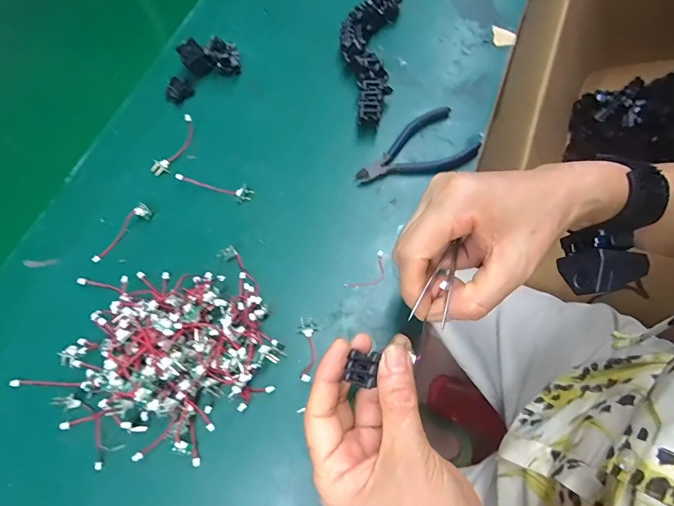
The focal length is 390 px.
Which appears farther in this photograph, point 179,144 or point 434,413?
point 434,413

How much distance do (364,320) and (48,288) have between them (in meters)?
0.265

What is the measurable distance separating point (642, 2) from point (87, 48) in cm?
148.7

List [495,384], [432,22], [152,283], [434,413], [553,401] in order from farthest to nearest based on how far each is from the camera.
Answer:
[434,413] > [495,384] > [432,22] > [553,401] > [152,283]

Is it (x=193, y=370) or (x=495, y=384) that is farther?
(x=495, y=384)

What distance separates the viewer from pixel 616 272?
10.10 inches

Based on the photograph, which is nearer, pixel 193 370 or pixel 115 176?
pixel 193 370

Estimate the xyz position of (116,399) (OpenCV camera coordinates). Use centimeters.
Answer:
(-15.2, 10.2, 28.0)

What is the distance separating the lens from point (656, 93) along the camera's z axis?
0.860 meters

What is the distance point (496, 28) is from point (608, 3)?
82.1 cm

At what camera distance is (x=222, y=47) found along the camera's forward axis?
0.402 m

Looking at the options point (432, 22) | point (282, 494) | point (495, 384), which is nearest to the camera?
point (282, 494)

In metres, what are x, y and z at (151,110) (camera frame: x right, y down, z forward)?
(-0.187, -0.145, 0.408)

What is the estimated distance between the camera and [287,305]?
316 mm

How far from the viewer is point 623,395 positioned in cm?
30.9

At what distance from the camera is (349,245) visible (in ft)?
1.120

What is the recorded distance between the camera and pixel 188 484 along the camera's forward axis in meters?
0.275

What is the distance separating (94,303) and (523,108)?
0.739 m

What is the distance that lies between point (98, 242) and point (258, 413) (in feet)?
0.676

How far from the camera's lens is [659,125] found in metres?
0.838

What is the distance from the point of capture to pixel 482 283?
21.4 cm

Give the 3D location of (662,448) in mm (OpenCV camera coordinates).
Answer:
(168, 101, 190)

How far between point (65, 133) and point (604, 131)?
1431 millimetres
